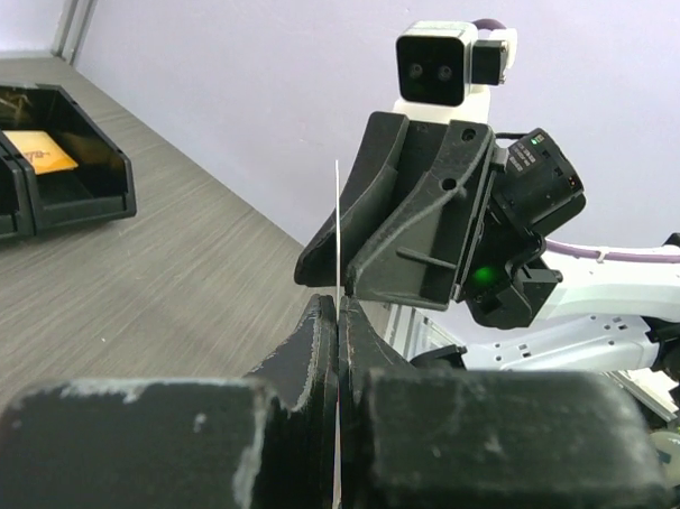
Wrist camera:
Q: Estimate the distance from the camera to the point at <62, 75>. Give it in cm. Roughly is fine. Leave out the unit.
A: 70
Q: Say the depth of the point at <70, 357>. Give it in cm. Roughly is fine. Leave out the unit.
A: 40
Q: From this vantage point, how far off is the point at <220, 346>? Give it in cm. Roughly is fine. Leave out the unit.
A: 51
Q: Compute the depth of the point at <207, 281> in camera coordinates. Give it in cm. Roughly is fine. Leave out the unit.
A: 57
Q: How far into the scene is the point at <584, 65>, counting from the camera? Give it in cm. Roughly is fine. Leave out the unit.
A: 58
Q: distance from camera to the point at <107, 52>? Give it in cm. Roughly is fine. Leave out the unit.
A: 75
